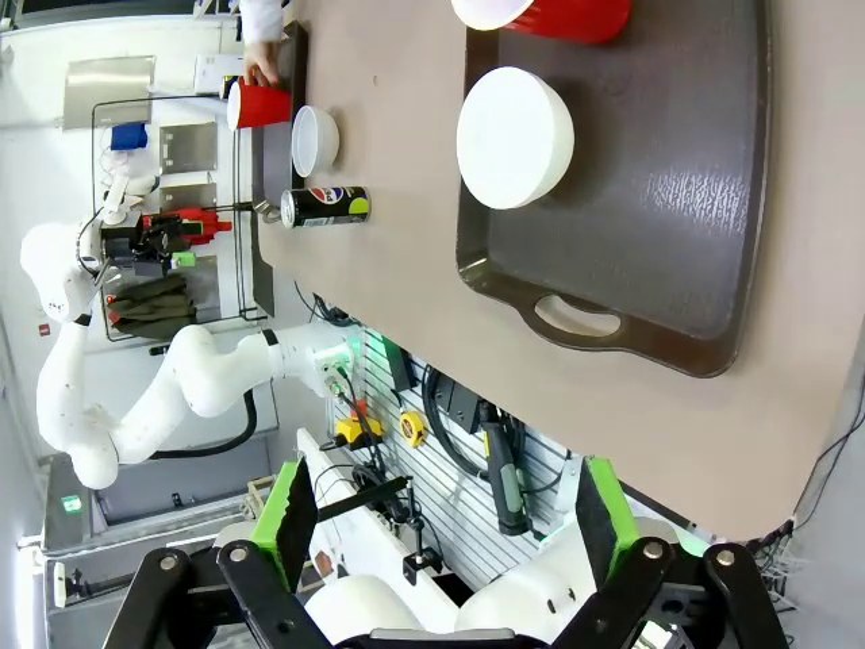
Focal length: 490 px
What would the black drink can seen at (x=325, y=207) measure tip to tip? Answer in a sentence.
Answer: I make the black drink can seen at (x=325, y=207) about 12.3 cm.
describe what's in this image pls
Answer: A gripper's wrist view, turned sideways, of a beige table with a dark tray, white bowls, red cups and a drink can, with a white robot arm and a person's hand in the background.
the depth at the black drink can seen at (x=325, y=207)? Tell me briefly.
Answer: About 62.2 cm.
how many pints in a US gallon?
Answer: 8 pints
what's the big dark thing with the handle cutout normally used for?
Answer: It's a tray, used for carrying food, drinks or dishes.
